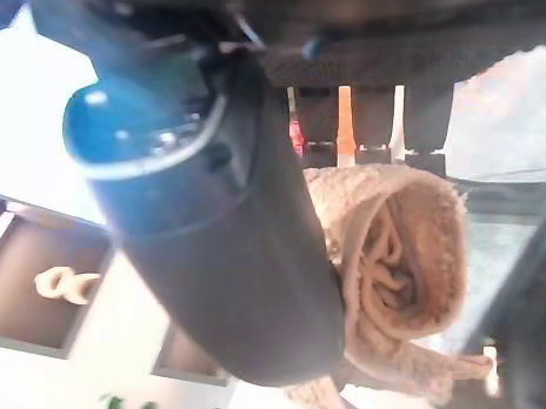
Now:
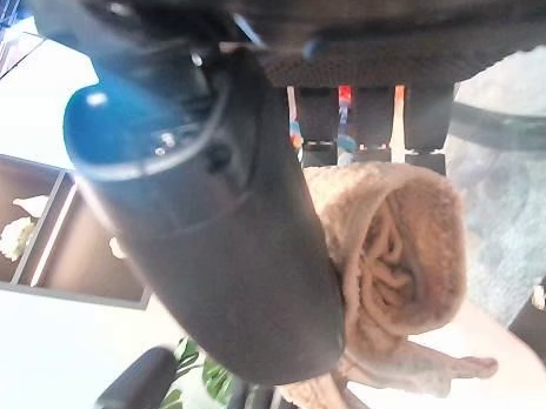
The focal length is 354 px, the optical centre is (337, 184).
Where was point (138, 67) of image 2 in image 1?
on the gripper
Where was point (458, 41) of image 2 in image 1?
on the gripper
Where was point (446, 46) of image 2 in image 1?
on the gripper
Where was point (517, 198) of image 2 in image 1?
hidden
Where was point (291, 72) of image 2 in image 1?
on the gripper
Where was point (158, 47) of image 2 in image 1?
on the gripper
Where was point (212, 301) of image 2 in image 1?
on the gripper
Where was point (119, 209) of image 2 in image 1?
on the gripper
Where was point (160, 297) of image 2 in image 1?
on the gripper
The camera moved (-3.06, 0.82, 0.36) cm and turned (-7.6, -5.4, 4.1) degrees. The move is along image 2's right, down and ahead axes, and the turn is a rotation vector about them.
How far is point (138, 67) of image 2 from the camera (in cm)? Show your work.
Match in image 1: it moves with the camera, so can't triangulate
Depth by eye ≈ 4.9 cm
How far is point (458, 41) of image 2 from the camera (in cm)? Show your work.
Match in image 1: it moves with the camera, so can't triangulate
Depth by eye ≈ 5.7 cm
